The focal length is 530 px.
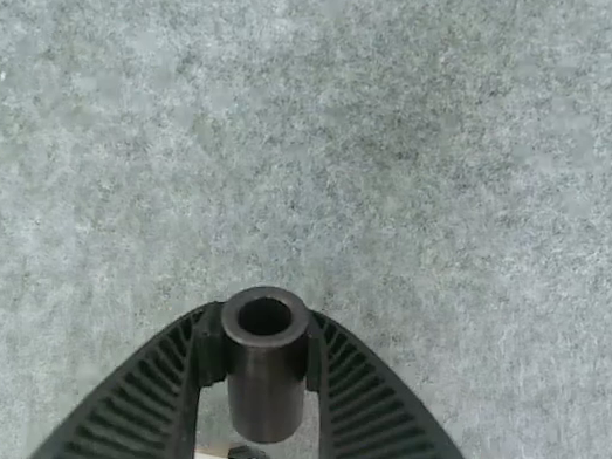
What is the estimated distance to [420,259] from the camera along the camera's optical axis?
25.9 centimetres

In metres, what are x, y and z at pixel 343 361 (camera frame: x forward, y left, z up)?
(0.113, -0.008, -0.028)

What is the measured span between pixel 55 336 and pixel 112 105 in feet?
0.355

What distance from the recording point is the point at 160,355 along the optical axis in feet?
0.355

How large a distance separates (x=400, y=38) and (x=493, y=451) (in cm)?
20.7

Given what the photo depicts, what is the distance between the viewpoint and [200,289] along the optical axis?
9.67 inches

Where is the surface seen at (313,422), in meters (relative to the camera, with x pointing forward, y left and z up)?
(0.251, -0.003, -0.092)

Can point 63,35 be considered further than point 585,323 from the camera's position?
No

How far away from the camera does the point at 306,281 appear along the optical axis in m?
0.252

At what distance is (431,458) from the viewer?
0.276 feet

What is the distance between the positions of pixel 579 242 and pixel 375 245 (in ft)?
0.343

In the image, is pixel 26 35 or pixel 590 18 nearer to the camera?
pixel 26 35

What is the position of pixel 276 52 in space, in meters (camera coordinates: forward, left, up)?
(0.249, 0.014, 0.083)

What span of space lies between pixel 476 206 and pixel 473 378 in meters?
0.085

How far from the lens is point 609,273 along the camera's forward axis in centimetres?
27.0

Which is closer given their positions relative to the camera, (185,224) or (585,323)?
(185,224)

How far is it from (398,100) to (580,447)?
196mm

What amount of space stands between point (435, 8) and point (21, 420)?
0.895 feet

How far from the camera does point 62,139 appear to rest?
0.781 ft

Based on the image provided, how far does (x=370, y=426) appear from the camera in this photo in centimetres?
9.1

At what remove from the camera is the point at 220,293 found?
9.71 inches
